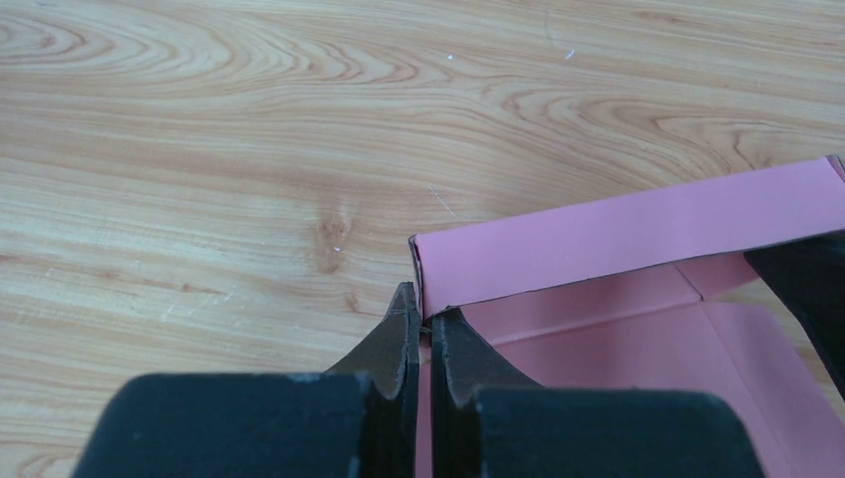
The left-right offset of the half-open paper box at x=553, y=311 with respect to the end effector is two inches right.
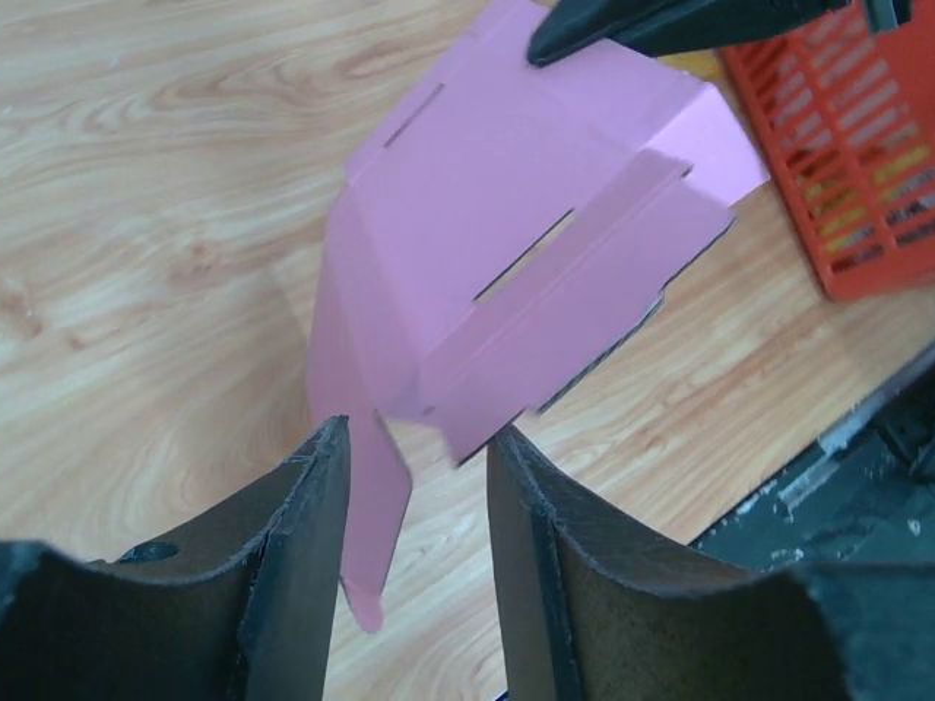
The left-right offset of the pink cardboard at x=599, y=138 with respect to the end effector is two inches right.
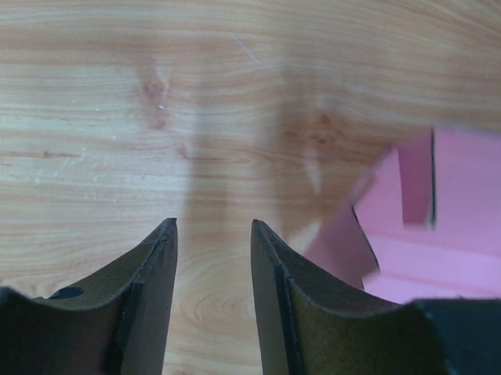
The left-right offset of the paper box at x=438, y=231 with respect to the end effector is five inches right.
